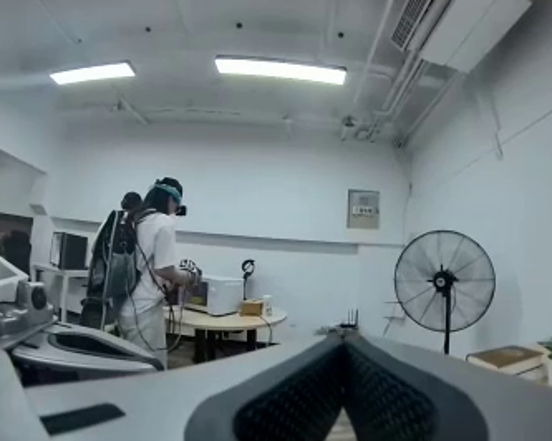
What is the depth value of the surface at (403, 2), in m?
about 1.54 metres
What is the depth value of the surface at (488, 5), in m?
about 0.94 metres
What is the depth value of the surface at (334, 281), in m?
about 3.13 metres
